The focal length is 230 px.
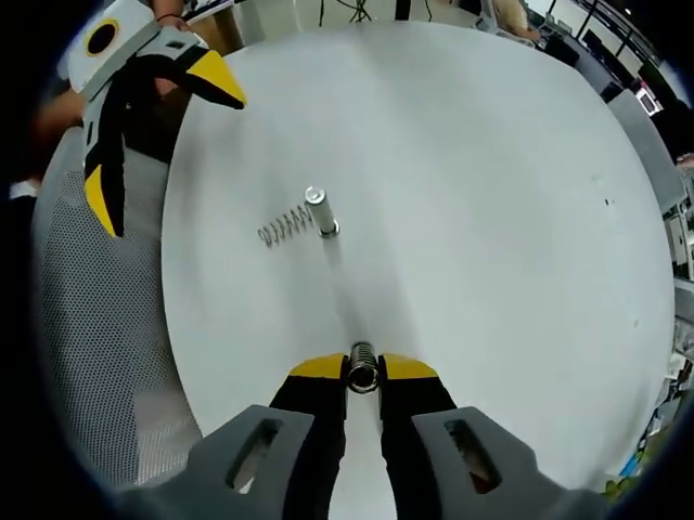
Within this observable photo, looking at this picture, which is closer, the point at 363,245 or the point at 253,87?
the point at 363,245

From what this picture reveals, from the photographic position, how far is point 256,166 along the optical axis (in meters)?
0.192

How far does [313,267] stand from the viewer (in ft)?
0.553

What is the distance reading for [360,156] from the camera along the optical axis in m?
0.191

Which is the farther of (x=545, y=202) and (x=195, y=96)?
(x=195, y=96)

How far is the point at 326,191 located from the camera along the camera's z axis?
183mm

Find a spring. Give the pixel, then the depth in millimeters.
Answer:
[363,372], 103 millimeters

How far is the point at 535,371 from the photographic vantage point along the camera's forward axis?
0.141m

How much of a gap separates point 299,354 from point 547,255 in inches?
9.35

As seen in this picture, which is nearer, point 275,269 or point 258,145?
point 275,269

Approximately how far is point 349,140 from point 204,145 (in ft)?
0.573

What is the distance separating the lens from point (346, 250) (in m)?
0.171

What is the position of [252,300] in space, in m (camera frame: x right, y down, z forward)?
(-0.081, 0.035, 0.163)

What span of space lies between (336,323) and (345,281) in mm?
31

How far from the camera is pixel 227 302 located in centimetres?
16.3

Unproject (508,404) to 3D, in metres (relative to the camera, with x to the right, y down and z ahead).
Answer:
(0.133, 0.131, 0.135)

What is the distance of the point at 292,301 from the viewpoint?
163mm

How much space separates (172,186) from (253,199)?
0.411 feet
